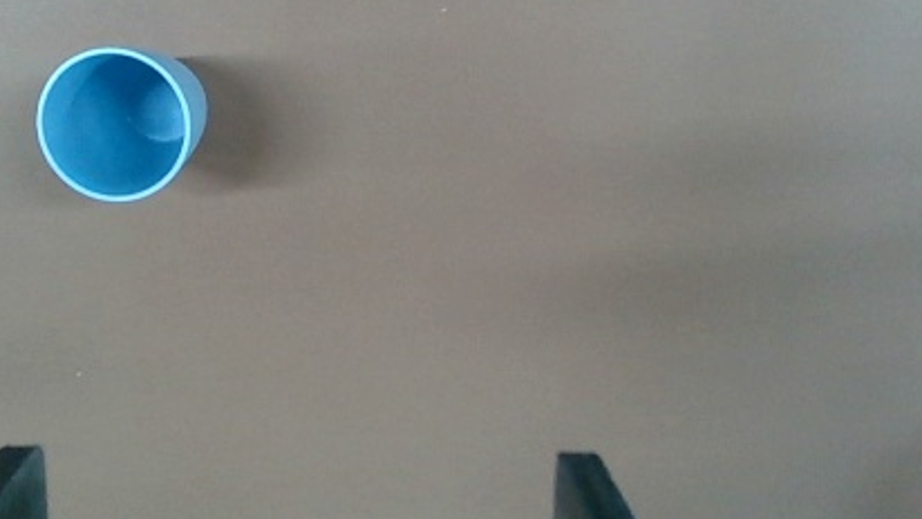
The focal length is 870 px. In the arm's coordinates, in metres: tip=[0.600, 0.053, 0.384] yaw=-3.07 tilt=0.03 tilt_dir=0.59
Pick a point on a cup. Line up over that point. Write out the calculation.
Cup: at (119, 110)
Spot straight below the gripper: (360, 171)
Error right in the picture ~ -0.146 m
Error up in the picture ~ 0.042 m
Picture right, in the arm's axes = (cos(yaw), sin(yaw)) = (cos(-3.07), sin(-3.07)) = (-0.997, -0.072)
Picture up, in the arm's axes = (-sin(yaw), cos(yaw)) = (0.072, -0.997)
Move = error right * picture right + error up * picture up = -0.146 * (-0.997, -0.072) + 0.042 * (0.072, -0.997) = (0.149, -0.031) m
Target = tip + move = (0.600, 0.053) + (0.149, -0.031) = (0.749, 0.022) m
Length of the move = sqrt(0.149**2 + (-0.031)**2) = 0.152 m
Lined up to begin with (within 0.02 m)? 0.152 >= 0.02, so no
